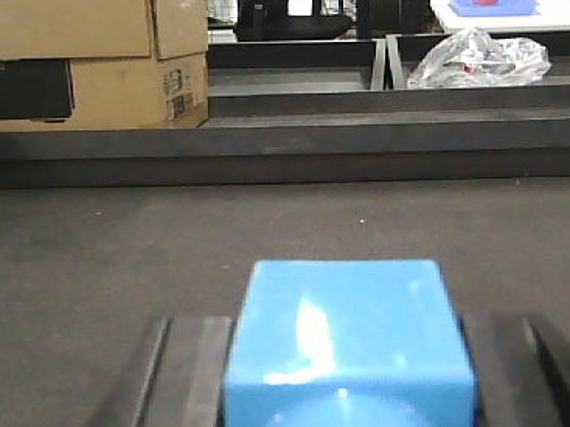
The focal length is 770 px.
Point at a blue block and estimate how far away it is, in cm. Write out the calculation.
Pixel: (348, 393)
Endpoints: (225, 410), (472, 410)
Size in pixels = 472 - 225 = 247 px
True size ≈ 2.8 cm
Distance = focal length * true size / size in pixels = 770 * 2.8 / 247 = 8.7 cm
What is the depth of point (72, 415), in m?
0.562
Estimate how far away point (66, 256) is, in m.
0.797
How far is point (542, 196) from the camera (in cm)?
87.9
